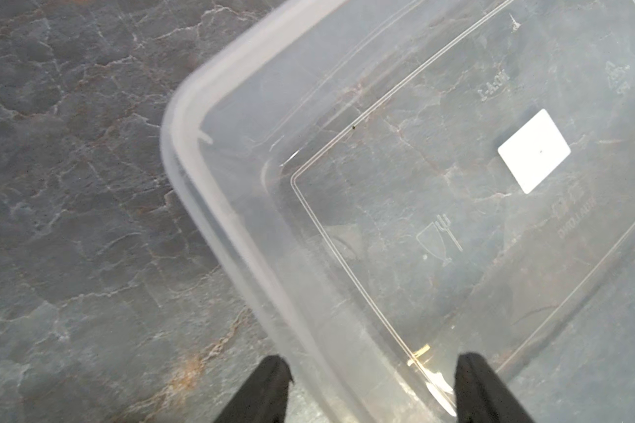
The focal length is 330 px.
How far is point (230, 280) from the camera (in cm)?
15.5
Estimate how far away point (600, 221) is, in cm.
20.3
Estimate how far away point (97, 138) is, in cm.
14.7
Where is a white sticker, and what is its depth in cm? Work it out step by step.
Location: (536, 149)
Edges: (517, 131), (552, 170)
Apparent size = sqrt((552 - 517)^2 + (170 - 131)^2) = 52 px
Actual size ≈ 3.1 cm
Distance from the camera = focal length * actual size / apparent size = 330 * 3.1 / 52 = 19.7 cm
